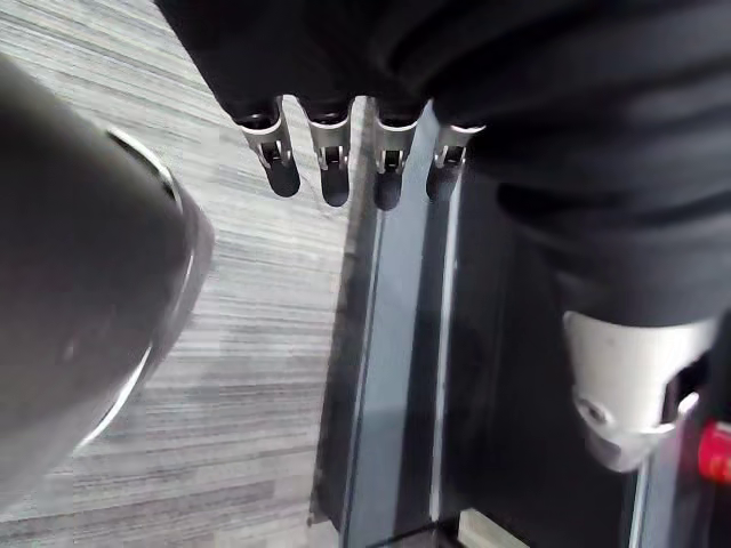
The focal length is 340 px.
What depth does the camera see the surface at <104, 385> at?
(a) 18.9 cm
(b) 10.4 cm
Answer: (a) 18.9 cm
Is the surface at <159, 394> less than 100 cm away from where the picture was taken?
(a) No
(b) Yes
Answer: (b) Yes
How far away does the surface at <619, 265> sit from the point where this was shot?
(a) 3.7 cm
(b) 7.4 cm
Answer: (b) 7.4 cm
Judging from the image, how far is the surface at <115, 117> from the surface at <619, 265>?
(a) 68.7 cm
(b) 36.7 cm
(c) 19.6 cm
Answer: (a) 68.7 cm
If I drew a straight line from the surface at <401, 289> to the surface at <159, 394>, how long would it be?
(a) 85.4 cm
(b) 167.8 cm
(c) 329.7 cm
(d) 43.5 cm
Answer: (d) 43.5 cm
What's the depth to the surface at <370, 333>?
(a) 93.3 cm
(b) 61.5 cm
Answer: (b) 61.5 cm
Estimate the distance that separates the surface at <104, 385> and the surface at <361, 414>.
(a) 21.6 cm
(b) 44.7 cm
Answer: (b) 44.7 cm
